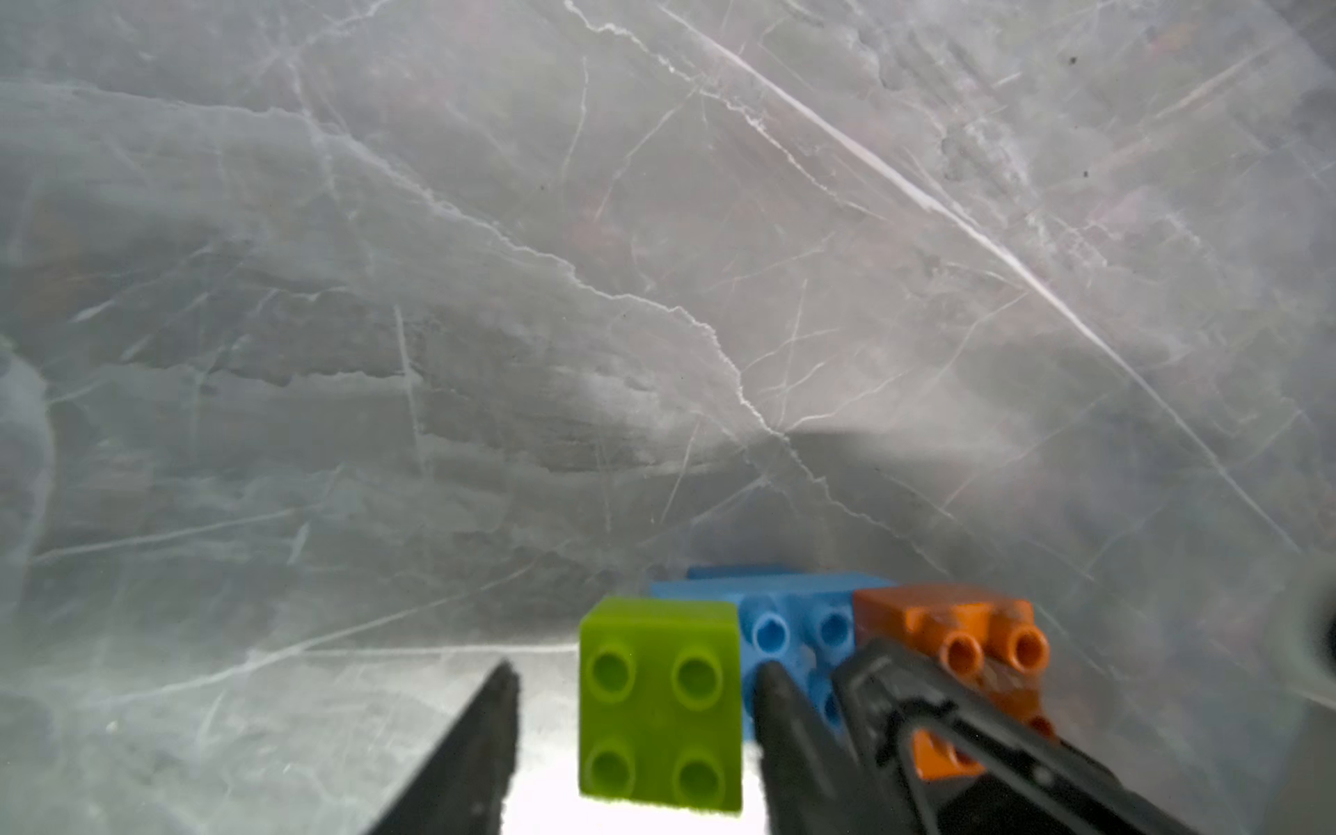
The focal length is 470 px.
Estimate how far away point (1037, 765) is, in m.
0.082
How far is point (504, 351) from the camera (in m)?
0.148
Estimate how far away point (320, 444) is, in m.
0.137
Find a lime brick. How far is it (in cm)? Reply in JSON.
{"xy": [661, 668], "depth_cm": 8.0}
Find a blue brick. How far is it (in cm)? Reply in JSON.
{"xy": [795, 610], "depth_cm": 10.6}
